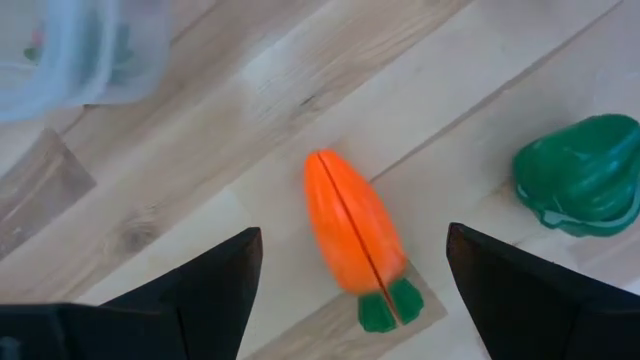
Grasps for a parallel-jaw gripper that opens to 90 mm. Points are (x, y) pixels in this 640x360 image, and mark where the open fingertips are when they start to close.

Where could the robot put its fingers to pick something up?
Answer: [[304, 252], [406, 207]]

